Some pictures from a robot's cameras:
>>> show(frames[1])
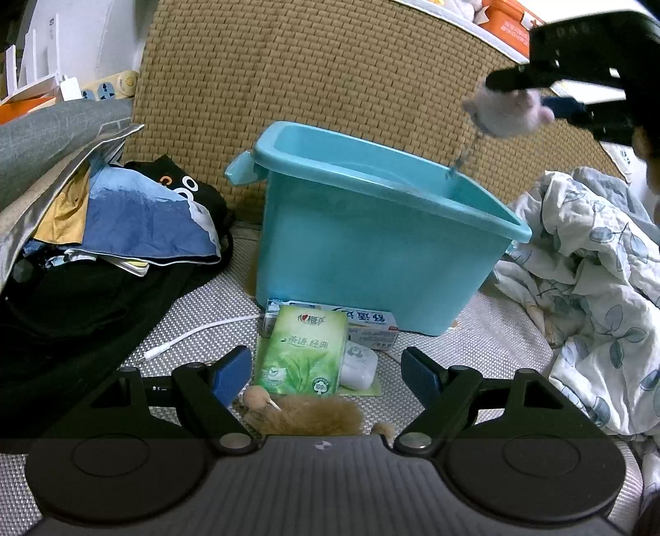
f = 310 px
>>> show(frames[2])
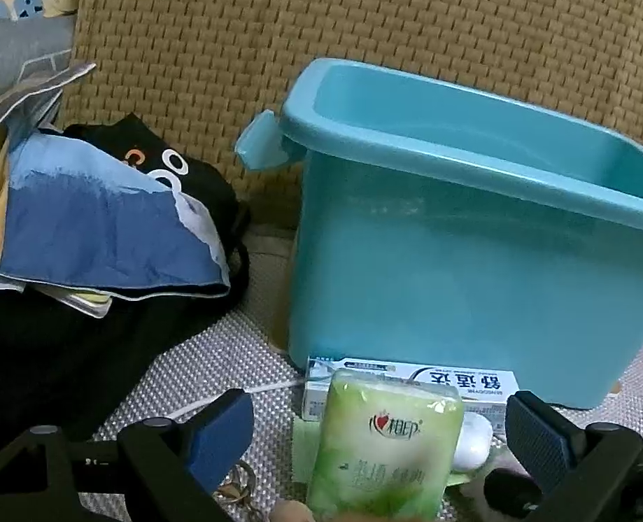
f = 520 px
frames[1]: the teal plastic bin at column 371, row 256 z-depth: 257mm
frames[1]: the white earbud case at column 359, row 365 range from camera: 235mm
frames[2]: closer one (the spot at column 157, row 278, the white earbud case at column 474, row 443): The white earbud case at column 474, row 443
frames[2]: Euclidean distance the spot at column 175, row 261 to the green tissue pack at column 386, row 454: 184mm
